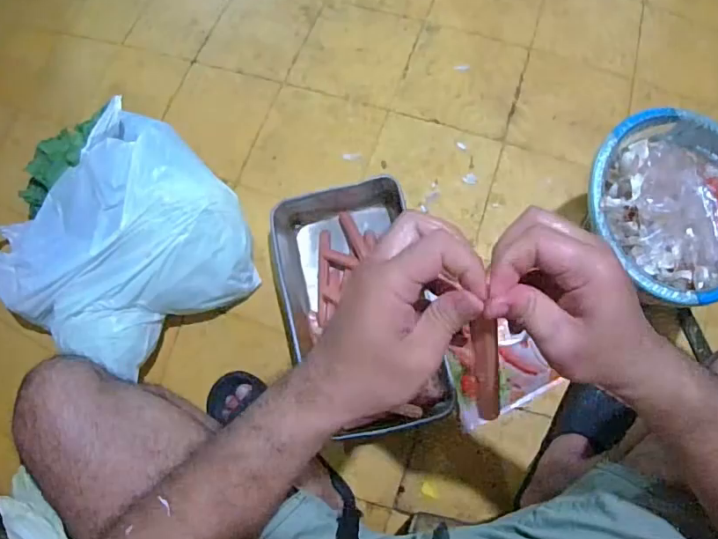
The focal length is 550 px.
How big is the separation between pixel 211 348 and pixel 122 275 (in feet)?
0.601

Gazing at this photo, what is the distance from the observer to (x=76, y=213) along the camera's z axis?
2.405ft

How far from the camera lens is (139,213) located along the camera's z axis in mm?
702

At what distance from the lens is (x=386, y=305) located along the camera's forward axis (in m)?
0.299

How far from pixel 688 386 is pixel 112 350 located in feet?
2.292

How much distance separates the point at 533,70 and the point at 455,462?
652 mm

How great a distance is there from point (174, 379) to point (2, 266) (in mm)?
343

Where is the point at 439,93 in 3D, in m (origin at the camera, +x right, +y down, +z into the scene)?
(0.132, -0.292, 0.866)

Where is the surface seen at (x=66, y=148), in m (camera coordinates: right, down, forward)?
(-0.492, -0.182, 0.798)

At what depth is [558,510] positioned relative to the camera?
1.506 ft

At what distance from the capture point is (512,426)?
0.737 meters

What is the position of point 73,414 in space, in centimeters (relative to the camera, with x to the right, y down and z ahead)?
(-21.1, 11.2, 35.4)

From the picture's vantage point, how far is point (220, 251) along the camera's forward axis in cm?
73.8

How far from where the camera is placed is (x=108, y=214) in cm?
72.8

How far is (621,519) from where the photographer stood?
0.382 metres

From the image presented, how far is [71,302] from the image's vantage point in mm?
710
